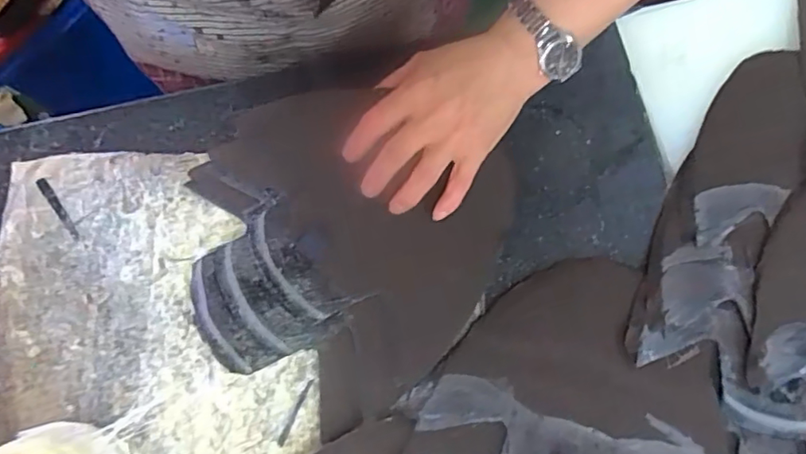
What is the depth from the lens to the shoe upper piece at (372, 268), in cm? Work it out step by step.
Opposite edges: (258, 107), (383, 414)
Physical size across the view ≈ 23.1 cm
Apparent size = √((383 − 258)² + (414 − 107)²) = 331 px
Focal length ≈ 560 px
Depth = focal length × physical size ÷ apparent size = 560 × 23.1 ÷ 331 = 39.1 cm
